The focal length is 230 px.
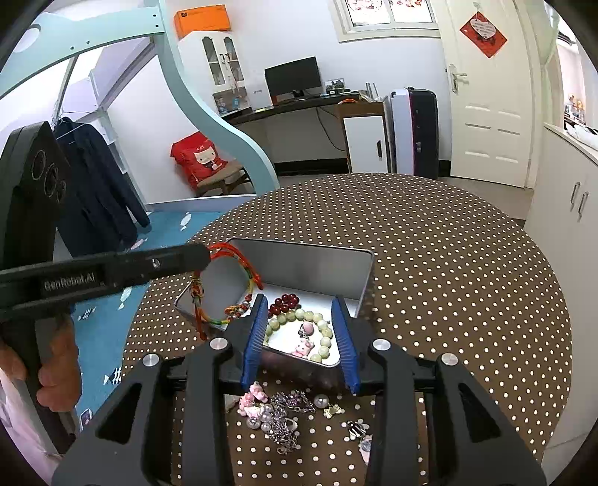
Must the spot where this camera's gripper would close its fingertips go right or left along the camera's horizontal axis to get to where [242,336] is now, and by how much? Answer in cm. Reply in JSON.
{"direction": "left", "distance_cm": 2.2}

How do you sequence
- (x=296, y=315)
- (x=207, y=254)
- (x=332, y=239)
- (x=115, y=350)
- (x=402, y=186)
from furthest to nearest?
(x=115, y=350) → (x=402, y=186) → (x=332, y=239) → (x=296, y=315) → (x=207, y=254)

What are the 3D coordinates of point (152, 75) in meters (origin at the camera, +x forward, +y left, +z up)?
(1.132, 1.123, 1.288)

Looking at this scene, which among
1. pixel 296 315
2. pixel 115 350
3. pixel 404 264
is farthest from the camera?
pixel 115 350

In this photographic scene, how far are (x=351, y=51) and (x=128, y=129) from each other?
6.059 ft

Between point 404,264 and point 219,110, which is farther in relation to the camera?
point 219,110

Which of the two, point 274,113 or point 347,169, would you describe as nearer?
point 274,113

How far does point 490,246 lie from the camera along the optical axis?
0.210m

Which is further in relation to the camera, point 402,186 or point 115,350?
point 115,350

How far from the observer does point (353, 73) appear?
5.013ft

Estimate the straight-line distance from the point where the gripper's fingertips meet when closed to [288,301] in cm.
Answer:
9.7

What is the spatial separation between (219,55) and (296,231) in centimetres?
217.1

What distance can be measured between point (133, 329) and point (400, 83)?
2.157 meters

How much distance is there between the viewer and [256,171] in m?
0.814

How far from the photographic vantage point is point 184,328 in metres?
0.233

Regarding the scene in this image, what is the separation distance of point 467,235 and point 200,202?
1.128 meters

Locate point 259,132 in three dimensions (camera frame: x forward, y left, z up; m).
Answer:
(2.233, 0.415, 1.178)

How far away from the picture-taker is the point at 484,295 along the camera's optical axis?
0.559 ft

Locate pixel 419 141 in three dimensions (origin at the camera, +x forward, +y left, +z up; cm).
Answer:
(134.5, -85.0, 71.7)

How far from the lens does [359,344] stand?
0.077m

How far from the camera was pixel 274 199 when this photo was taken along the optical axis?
1.414 feet

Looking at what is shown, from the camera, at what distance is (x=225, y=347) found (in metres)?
0.071

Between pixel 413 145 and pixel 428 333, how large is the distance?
5.263ft

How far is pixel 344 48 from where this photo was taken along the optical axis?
140.0 cm

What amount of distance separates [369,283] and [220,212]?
3.328 ft

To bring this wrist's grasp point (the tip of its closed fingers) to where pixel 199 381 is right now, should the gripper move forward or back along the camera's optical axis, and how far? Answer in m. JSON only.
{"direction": "back", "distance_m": 0.075}

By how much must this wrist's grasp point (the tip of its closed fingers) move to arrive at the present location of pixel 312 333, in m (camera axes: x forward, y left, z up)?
(0.066, -0.011, -0.044)
